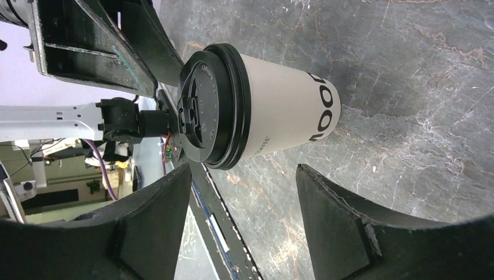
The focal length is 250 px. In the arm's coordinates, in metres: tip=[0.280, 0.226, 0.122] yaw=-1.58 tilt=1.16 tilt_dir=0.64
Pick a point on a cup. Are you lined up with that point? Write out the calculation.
Cup: pixel (280, 114)
Going straight down, the gripper lands at: (352, 155)
Offset right in the picture ~ -0.003 m
Offset up in the picture ~ 0.033 m
Picture right, in the arm's axes = (cos(yaw), sin(yaw)) = (cos(-1.58), sin(-1.58)) = (-0.009, -1.000)
Picture up, in the arm's axes = (-sin(yaw), cos(yaw)) = (1.000, -0.009)
Move = offset right * picture right + offset up * picture up = -0.003 * (-0.009, -1.000) + 0.033 * (1.000, -0.009) = (0.033, 0.003) m
New position = tip + move = (0.280, 0.226) + (0.033, 0.003) = (0.313, 0.229) m
Length of the move = sqrt(0.033**2 + 0.003**2) = 0.033 m
Lined up (within 0.02 m)? 0.033 >= 0.02, so no
